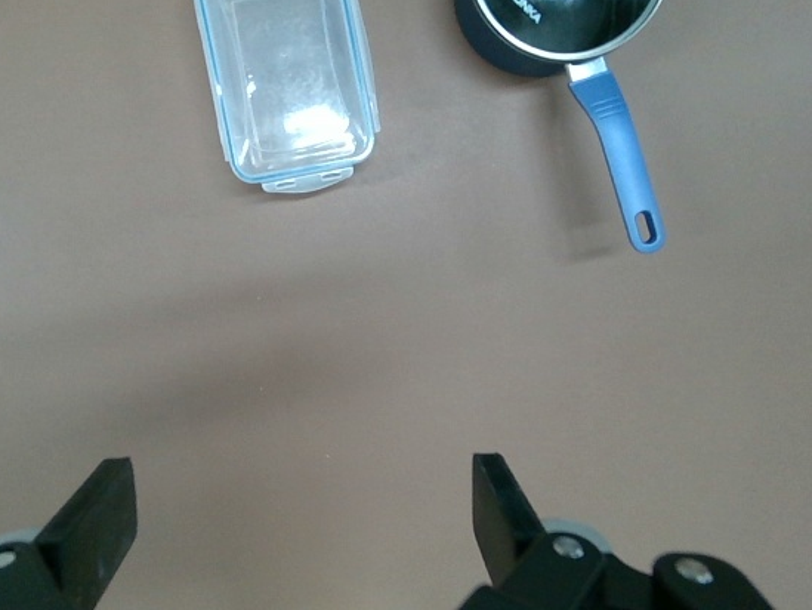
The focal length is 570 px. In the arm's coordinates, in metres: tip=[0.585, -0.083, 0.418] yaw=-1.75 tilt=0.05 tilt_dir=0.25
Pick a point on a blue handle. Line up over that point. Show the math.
Blue handle: at (596, 92)
Where the gripper would land: (337, 286)
Error right in the image ≈ 0.229 m
Error up in the image ≈ 0.176 m
Image right, in the arm's axes = (cos(yaw), sin(yaw)) = (cos(-1.75), sin(-1.75)) = (-0.178, -0.984)
Image up, in the arm's axes = (-sin(yaw), cos(yaw)) = (0.984, -0.178)
Move = error right × image right + error up × image up = 0.229 × (-0.178, -0.984) + 0.176 × (0.984, -0.178) = (0.132, -0.257) m
New position = tip + move = (0.585, -0.083) + (0.132, -0.257) = (0.717, -0.340) m
Distance to move = √(0.132² + (-0.257)²) = 0.289 m
Lined up before the move (within 0.02 m)? 0.289 ≥ 0.02, so no
